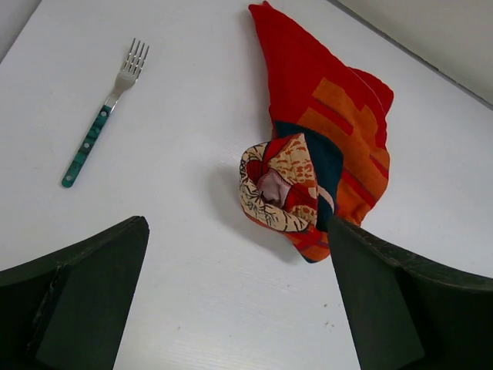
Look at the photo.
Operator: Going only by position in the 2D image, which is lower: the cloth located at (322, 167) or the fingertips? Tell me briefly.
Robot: The fingertips are lower in the 2D image.
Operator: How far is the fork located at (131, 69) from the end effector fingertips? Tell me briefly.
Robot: About 35cm straight-line.
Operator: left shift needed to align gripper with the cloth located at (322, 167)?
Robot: no
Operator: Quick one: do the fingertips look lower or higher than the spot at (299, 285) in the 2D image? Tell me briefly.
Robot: The fingertips are higher in the 2D image.
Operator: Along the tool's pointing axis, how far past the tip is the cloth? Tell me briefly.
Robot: About 21cm along the axis.
